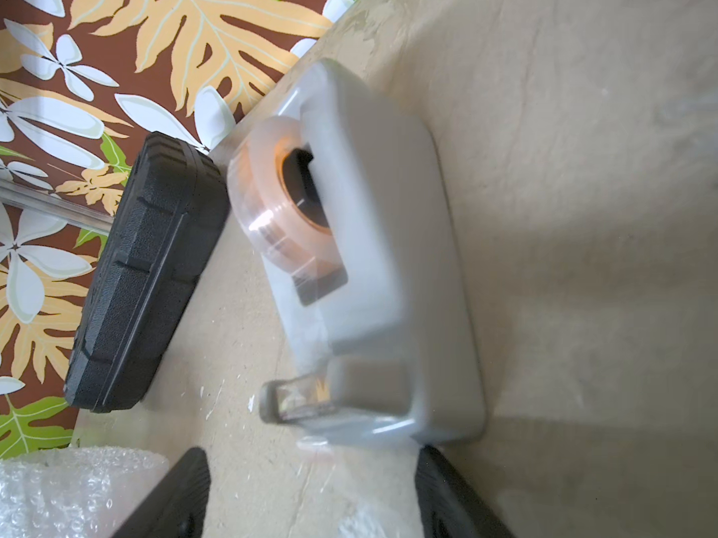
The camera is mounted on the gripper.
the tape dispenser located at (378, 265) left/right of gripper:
right
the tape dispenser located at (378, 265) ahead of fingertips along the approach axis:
0.02 metres
